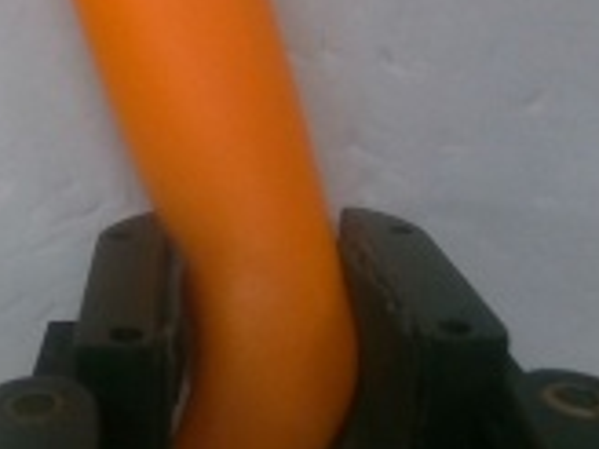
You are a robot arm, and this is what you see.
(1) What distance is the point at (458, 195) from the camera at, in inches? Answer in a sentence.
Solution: The camera is separated from the point at (458, 195) by 4.5in.
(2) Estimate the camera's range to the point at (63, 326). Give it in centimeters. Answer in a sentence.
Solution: The estimated depth of the point at (63, 326) from the camera is 8.1cm.
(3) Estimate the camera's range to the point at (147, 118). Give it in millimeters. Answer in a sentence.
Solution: The point at (147, 118) has a depth from the camera of 84mm.
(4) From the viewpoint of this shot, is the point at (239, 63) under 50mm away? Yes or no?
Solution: No
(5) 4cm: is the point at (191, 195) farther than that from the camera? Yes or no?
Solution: Yes
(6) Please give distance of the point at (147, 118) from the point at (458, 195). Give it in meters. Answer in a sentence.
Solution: Measured in 3D, the distance from the point at (147, 118) to the point at (458, 195) is 0.049m.
